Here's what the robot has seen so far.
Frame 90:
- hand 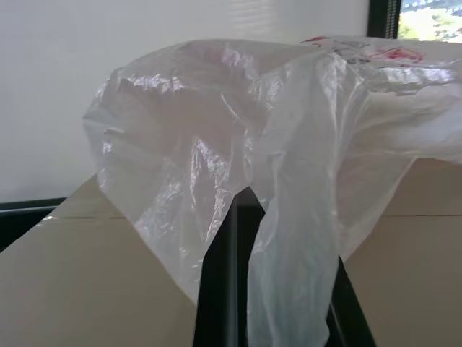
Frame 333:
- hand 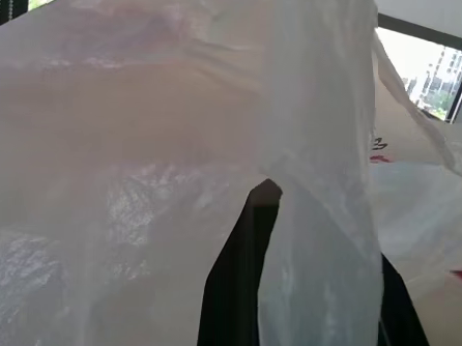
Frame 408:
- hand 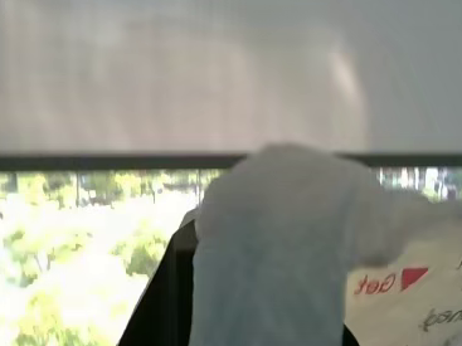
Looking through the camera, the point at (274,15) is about 835 mm away.
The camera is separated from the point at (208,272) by 70 mm.
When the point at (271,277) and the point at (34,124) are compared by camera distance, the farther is the point at (34,124).
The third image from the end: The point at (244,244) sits 69 mm from the camera.
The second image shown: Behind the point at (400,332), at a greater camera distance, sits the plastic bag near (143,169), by 72 mm.
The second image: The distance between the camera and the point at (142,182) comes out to 136 mm.
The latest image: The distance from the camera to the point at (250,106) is 837 mm.
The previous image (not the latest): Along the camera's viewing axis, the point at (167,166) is 135 mm out.
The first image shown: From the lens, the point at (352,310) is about 61 mm away.
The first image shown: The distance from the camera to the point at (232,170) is 120 mm.
